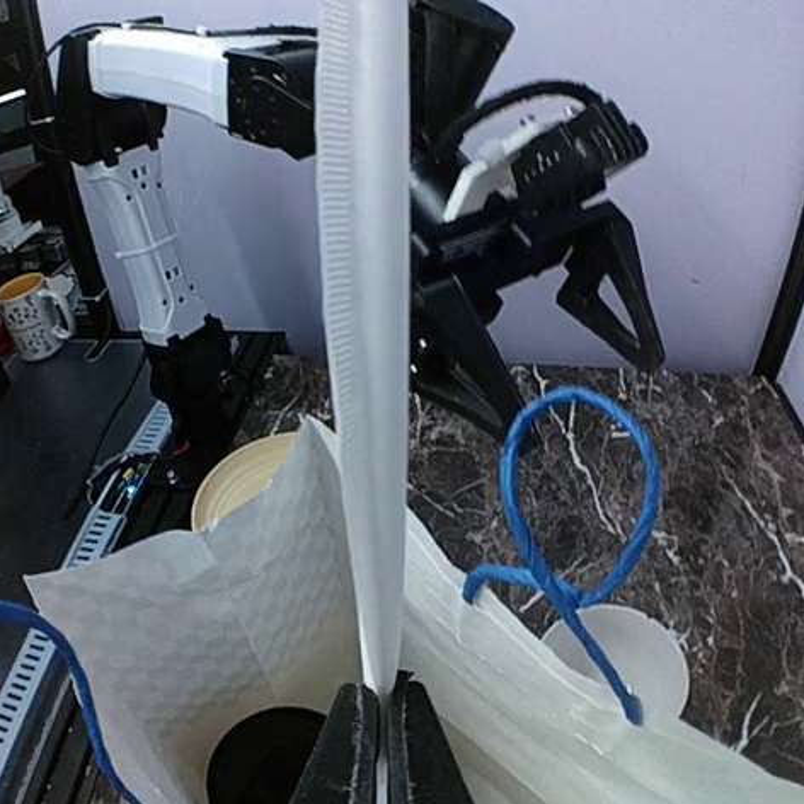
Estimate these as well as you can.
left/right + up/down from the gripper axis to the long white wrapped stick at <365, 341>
0.1 inches left, then 2.5 inches up
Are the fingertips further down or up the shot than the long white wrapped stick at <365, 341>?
down
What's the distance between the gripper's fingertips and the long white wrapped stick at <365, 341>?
2.5 inches
